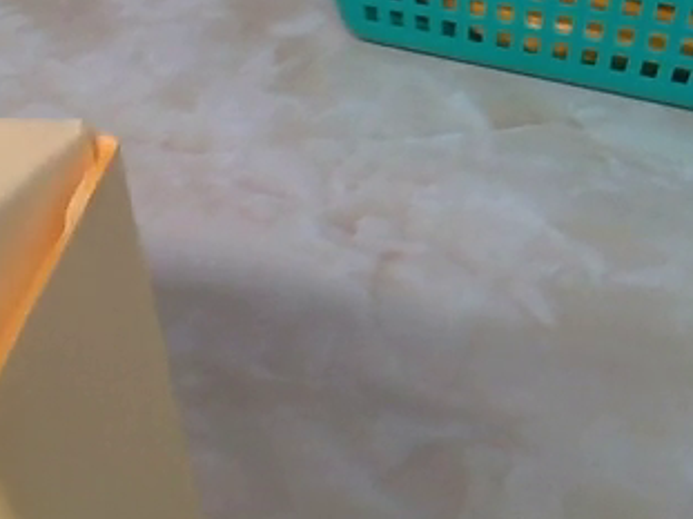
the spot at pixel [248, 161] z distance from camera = 0.320 m
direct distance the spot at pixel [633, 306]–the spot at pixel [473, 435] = 0.068 m
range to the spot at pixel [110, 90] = 0.351 m
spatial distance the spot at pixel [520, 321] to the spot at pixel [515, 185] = 0.060 m
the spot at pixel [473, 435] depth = 0.242 m
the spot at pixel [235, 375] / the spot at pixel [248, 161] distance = 0.095 m
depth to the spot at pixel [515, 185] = 0.308 m
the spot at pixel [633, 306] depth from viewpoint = 0.271 m
